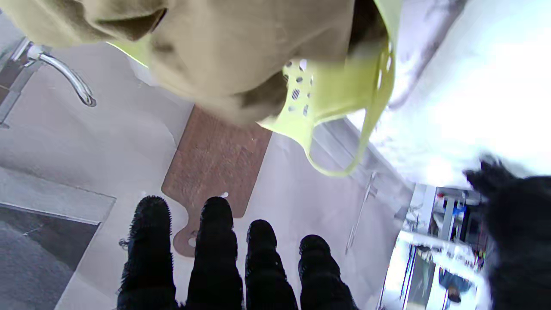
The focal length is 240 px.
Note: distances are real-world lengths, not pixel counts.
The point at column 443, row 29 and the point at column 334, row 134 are 356 millimetres apart.
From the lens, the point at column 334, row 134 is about 620 millimetres away.
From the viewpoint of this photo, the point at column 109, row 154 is 256 millimetres away.
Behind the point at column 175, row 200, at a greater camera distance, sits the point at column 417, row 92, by 88 millimetres.
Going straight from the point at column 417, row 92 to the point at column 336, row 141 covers 250 millimetres.
